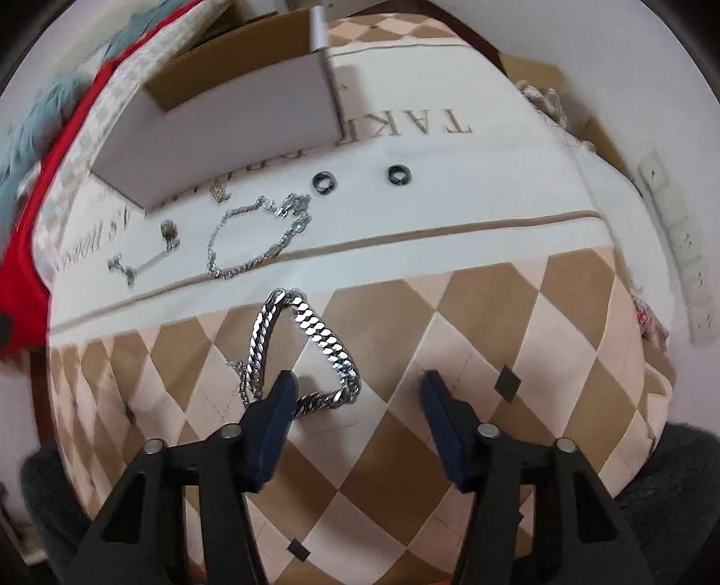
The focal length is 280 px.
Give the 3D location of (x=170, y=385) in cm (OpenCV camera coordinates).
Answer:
(-11.8, 5.0, 14.1)

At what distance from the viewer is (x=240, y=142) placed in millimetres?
142

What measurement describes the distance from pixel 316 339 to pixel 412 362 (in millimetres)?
48

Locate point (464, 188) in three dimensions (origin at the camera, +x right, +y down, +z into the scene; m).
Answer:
(0.062, -0.068, 0.143)

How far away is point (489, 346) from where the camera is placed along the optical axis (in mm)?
124

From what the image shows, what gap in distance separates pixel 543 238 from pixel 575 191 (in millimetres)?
58

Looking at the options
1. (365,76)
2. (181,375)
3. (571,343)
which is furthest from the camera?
(365,76)

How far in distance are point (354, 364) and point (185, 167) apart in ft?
0.559

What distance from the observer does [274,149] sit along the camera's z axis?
0.511 feet

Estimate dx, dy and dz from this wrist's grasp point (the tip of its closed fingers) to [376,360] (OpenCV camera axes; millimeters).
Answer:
(8, -10, 1)

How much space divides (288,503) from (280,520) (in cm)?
1.5

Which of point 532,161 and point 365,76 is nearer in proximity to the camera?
point 532,161

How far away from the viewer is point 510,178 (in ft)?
0.464

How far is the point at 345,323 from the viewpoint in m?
0.136

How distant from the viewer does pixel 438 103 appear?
0.161 metres

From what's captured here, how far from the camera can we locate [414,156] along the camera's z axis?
0.498 ft

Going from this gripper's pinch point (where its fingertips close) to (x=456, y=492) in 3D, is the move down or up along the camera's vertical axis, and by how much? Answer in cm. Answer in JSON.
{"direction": "down", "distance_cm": 5.8}

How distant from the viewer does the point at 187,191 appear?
0.171 meters

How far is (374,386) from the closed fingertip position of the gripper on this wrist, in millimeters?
7

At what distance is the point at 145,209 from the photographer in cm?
17.2

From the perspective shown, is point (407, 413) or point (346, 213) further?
point (346, 213)

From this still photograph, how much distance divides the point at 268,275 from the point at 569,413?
184 millimetres

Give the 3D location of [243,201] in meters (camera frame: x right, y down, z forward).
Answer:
(-0.074, -0.068, 0.160)

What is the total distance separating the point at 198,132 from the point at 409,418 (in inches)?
7.77

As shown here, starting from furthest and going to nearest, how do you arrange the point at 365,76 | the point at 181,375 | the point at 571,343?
the point at 365,76
the point at 181,375
the point at 571,343

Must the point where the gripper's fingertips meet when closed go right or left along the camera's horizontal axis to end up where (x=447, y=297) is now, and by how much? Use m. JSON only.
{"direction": "right", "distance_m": 0.043}
